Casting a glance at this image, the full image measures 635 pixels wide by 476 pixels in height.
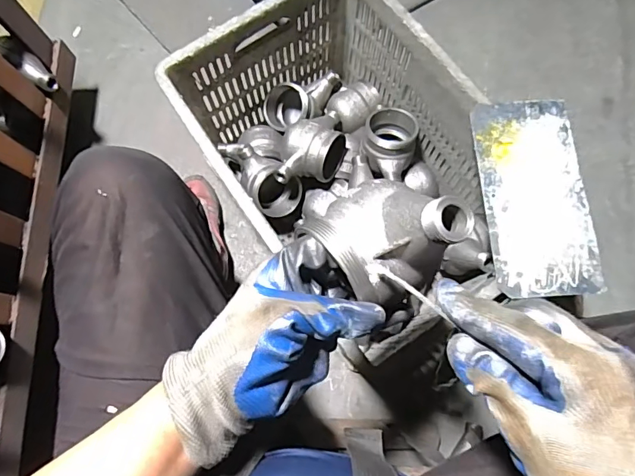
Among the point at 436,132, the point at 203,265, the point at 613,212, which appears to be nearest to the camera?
the point at 203,265

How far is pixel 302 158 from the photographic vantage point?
0.68 metres

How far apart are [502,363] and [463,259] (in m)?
0.44

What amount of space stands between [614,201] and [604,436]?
2.513ft

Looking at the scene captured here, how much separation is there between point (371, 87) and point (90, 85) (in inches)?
20.63

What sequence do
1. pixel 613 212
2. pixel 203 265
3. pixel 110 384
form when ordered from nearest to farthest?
1. pixel 110 384
2. pixel 203 265
3. pixel 613 212

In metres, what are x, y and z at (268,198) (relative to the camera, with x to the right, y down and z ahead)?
(-0.081, -0.064, 0.760)

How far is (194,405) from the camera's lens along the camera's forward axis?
10.51 inches

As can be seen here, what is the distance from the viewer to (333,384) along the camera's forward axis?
0.75m

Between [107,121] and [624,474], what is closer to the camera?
[624,474]

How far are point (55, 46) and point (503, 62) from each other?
0.78 m

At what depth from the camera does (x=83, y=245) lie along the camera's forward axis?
34.5 centimetres

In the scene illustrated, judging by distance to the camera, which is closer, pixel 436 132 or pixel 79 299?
pixel 79 299

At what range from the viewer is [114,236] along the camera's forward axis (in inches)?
13.46

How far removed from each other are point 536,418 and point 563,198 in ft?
1.28

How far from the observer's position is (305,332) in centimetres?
26.7

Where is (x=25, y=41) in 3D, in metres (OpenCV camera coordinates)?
(-0.414, -0.278, 0.649)

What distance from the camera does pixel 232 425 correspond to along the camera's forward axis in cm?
27.6

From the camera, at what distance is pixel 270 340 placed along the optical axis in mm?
258

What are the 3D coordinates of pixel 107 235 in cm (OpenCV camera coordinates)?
(-15.5, -0.2, 34.0)

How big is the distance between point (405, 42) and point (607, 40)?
20.84 inches

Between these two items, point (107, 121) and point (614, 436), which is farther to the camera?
point (107, 121)

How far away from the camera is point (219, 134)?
2.549 ft
